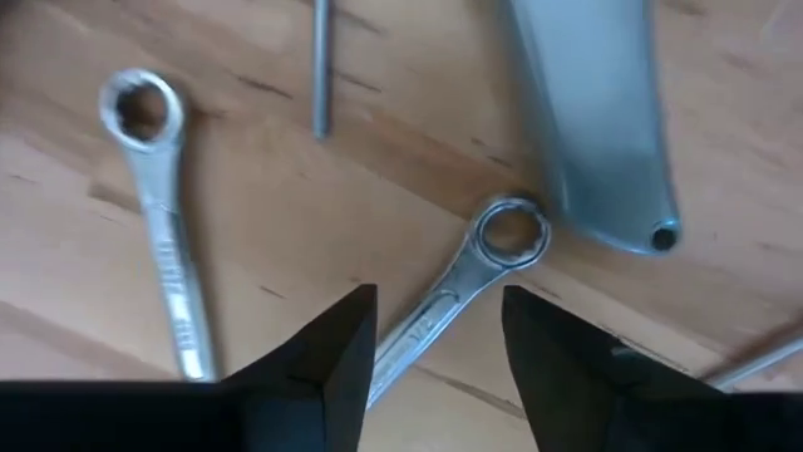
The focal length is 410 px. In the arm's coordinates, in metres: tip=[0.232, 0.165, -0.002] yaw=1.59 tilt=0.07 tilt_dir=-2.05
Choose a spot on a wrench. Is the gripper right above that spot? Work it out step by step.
Wrench: pixel (433, 308)
Going straight down, the gripper lands at: (443, 284)
Offset right in the image ≈ -0.002 m
Offset up in the image ≈ -0.007 m
Image right, in the arm's axes = (cos(yaw), sin(yaw)) = (cos(1.59), sin(1.59)) = (-0.019, 1.000)
Image up, in the arm's axes = (-sin(yaw), cos(yaw)) = (-1.000, -0.019)
Move = offset right · image right + offset up · image up = -0.002 · (-0.019, 1.000) + (-0.007) · (-1.000, -0.019) = (0.007, -0.002) m
New position = tip + move = (0.232, 0.165) + (0.007, -0.002) = (0.239, 0.163) m
Distance to move = √(0.007² + (-0.002)²) = 0.007 m
Lined up (within 0.02 m)? 0.007 < 0.02, so yes
